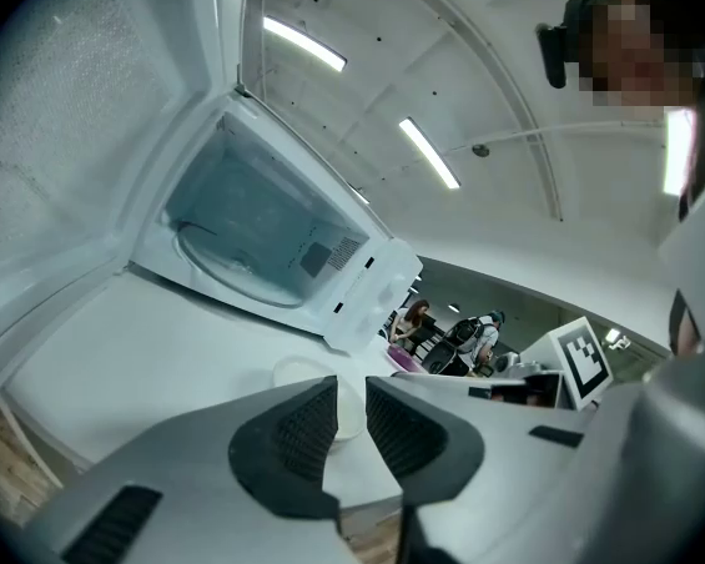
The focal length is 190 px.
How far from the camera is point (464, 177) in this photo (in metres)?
2.88

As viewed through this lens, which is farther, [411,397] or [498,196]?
[498,196]

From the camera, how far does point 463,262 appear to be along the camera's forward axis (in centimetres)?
319.4

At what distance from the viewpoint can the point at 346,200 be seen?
268mm

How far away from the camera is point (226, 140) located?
229 mm

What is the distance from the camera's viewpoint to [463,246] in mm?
3311

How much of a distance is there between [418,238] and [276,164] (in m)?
4.39

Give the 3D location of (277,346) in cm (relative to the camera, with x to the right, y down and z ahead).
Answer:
(-11.3, 9.8, 26.5)

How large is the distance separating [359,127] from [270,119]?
4534 millimetres

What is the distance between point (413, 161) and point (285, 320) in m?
4.32

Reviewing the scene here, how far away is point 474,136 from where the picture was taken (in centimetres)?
214.2

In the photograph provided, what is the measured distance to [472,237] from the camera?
3201 mm

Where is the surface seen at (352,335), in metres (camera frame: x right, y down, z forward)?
(0.000, 0.102, 0.351)

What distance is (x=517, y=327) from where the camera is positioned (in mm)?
3519

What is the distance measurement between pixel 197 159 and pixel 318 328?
352mm

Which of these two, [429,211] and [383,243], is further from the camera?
[429,211]

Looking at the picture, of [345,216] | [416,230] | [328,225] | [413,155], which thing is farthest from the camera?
[416,230]

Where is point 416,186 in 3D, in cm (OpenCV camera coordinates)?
(148.8, -223.1, 400.7)

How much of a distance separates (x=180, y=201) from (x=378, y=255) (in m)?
0.39

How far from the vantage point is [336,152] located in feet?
15.14

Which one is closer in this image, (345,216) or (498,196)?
(345,216)

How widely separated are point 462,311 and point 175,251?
5074 mm

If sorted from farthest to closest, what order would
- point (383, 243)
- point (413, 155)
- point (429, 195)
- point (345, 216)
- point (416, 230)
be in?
point (416, 230) → point (429, 195) → point (413, 155) → point (383, 243) → point (345, 216)
